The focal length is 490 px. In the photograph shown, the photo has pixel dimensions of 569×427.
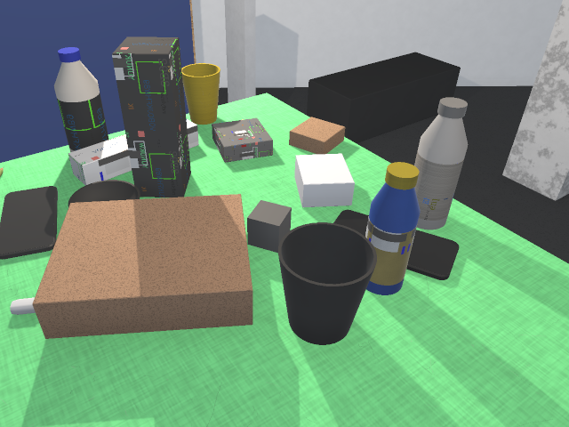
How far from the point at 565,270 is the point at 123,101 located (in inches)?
22.24

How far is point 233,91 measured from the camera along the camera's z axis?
247.6 centimetres

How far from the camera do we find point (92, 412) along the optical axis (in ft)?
1.357

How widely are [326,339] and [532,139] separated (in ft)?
7.122

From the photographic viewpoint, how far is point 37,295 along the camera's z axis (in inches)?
17.80

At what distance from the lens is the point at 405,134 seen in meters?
2.826

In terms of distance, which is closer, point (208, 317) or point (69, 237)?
point (208, 317)

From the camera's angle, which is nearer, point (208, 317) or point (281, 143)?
point (208, 317)

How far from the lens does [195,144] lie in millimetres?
806

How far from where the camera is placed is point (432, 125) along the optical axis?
586mm

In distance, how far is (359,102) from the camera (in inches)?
101.26

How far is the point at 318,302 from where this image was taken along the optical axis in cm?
43.8

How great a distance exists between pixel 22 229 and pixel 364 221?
0.438 m

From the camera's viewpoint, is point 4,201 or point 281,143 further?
point 281,143

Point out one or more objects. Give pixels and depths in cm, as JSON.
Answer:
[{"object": "box", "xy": [154, 114], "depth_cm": 60.8}, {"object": "cup", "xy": [324, 263], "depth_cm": 51.2}, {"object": "cube", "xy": [268, 225], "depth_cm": 57.7}, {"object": "bottle", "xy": [393, 227], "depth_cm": 49.0}]

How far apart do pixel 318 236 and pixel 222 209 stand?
13.7 centimetres

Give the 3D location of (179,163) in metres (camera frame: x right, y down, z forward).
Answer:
(-0.142, -0.068, 0.650)

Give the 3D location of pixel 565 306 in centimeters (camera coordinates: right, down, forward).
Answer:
(29.8, 9.9, 54.3)
